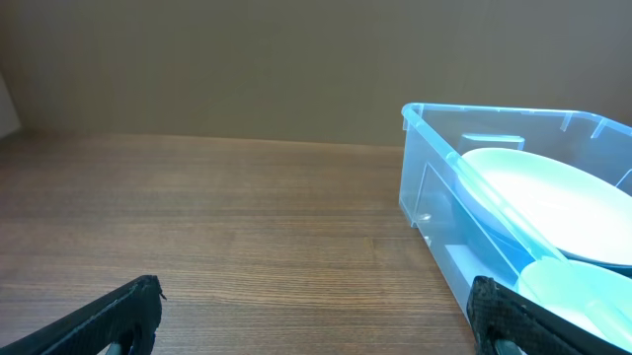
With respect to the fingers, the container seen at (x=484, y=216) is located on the right.
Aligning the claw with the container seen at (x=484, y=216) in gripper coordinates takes 125 mm to the right and 58 mm down.
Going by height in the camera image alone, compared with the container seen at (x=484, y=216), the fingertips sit lower.
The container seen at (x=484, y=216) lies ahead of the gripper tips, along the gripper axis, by 130 mm.
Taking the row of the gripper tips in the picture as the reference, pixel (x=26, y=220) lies above it.
